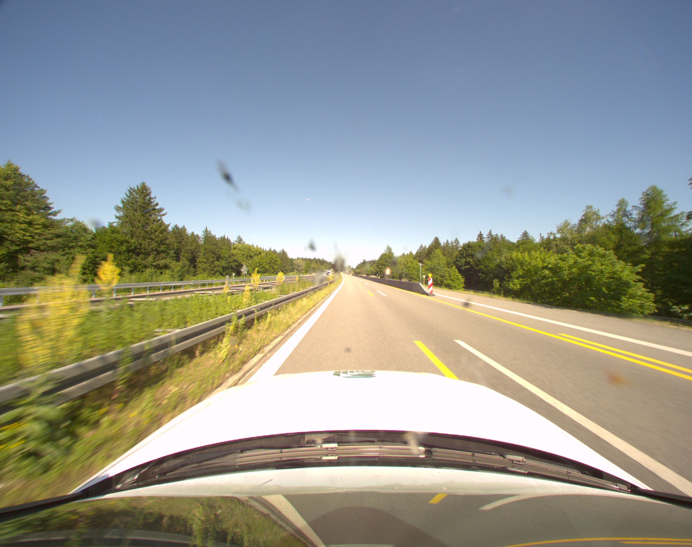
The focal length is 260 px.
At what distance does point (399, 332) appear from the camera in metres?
6.67

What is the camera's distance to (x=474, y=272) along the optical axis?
195 ft

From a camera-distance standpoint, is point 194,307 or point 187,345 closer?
point 187,345

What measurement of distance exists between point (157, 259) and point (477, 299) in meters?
45.5

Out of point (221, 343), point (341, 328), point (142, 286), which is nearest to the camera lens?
point (221, 343)

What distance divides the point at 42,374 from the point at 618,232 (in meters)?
42.1

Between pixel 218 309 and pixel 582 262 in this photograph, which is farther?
pixel 582 262

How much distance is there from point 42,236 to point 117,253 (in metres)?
6.87

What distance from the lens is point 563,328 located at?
6849mm

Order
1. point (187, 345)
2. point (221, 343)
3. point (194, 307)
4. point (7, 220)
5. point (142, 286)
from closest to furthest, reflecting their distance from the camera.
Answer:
1. point (187, 345)
2. point (221, 343)
3. point (194, 307)
4. point (142, 286)
5. point (7, 220)

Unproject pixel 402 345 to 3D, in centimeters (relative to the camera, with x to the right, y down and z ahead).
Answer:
(109, 153, 547)

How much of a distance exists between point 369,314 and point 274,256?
204ft

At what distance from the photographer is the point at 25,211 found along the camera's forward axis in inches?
1148

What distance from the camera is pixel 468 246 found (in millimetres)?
63256

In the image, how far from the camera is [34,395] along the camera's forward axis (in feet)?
6.03

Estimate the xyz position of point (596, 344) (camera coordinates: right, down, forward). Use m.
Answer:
(4.95, 1.45, 5.23)

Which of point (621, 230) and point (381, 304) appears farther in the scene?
point (621, 230)

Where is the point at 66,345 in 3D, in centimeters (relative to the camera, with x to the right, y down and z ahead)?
(-255, 65, 232)

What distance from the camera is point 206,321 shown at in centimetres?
436

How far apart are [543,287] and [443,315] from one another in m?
9.40

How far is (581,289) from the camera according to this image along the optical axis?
13857 mm

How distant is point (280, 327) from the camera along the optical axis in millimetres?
6582

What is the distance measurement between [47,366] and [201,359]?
1.71 metres
